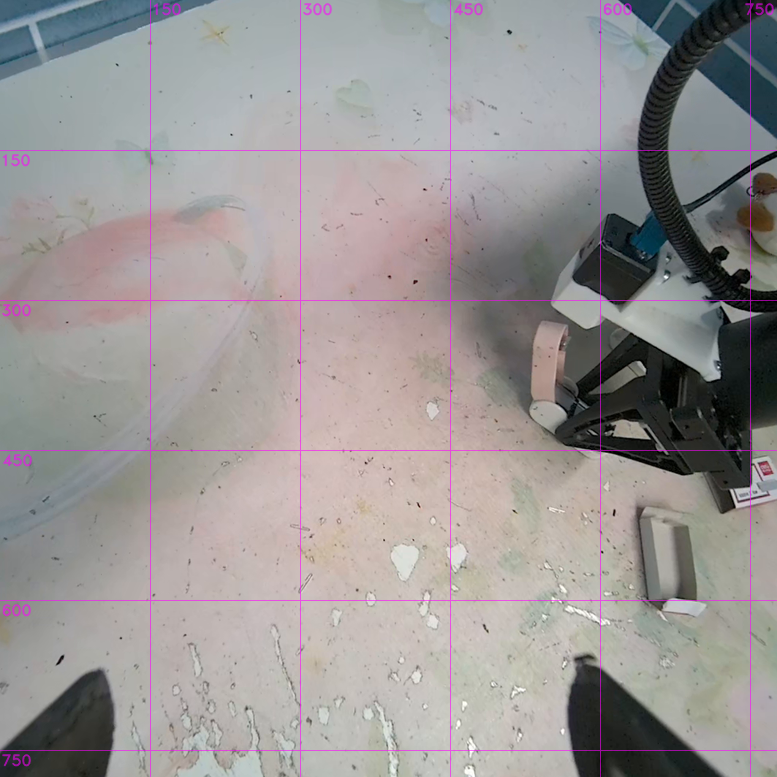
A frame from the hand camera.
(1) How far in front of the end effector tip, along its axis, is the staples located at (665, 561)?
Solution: 7.7 inches.
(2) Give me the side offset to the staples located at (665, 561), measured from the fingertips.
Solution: 9.1 inches to the right.
